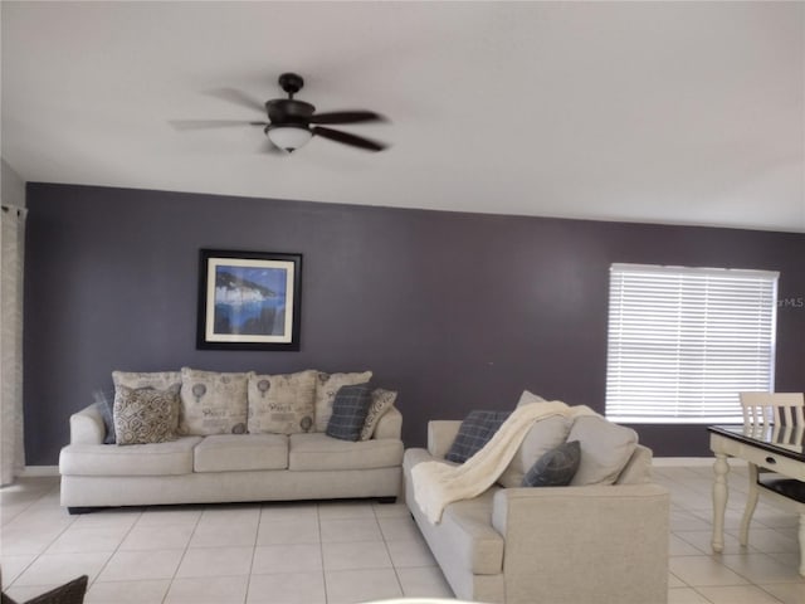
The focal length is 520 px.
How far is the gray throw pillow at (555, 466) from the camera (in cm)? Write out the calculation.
Endpoints: (526, 473), (577, 472)
Real span: about 24.6 cm
Apparent span = sqrt((577 - 526)^2 + (473 - 472)^2) = 51 px
Depth = focal length * real span / apparent span = 520 * 24.6 / 51 = 250.8 cm
